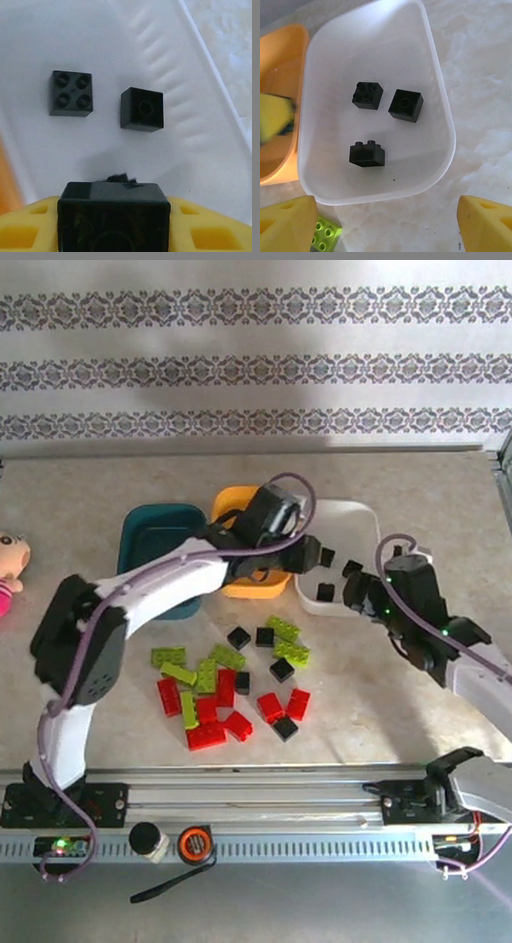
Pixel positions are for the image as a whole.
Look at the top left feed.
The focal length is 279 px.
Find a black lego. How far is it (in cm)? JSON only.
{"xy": [111, 221], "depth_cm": 7.2}
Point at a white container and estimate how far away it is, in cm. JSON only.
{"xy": [101, 24], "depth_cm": 26.2}
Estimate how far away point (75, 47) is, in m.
0.246
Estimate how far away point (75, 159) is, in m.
0.221
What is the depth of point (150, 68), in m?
0.266
